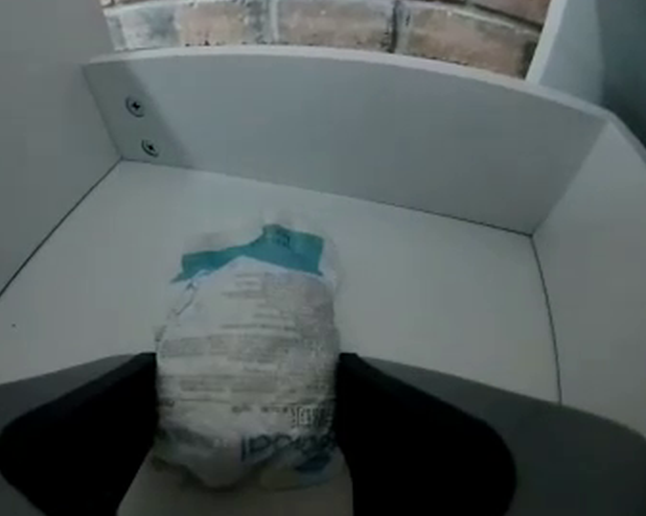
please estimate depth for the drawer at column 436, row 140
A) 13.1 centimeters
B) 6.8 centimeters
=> A) 13.1 centimeters
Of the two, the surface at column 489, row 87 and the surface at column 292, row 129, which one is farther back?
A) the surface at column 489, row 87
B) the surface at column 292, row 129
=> B) the surface at column 292, row 129
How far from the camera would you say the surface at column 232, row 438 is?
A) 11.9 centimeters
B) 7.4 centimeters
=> B) 7.4 centimeters
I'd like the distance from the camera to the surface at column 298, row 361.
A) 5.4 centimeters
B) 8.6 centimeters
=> B) 8.6 centimeters
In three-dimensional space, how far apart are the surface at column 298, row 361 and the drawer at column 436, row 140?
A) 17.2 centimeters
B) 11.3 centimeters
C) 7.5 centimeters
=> B) 11.3 centimeters
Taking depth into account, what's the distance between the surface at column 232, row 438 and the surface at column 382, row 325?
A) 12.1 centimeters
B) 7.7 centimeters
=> B) 7.7 centimeters
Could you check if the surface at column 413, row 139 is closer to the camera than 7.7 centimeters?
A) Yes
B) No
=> B) No
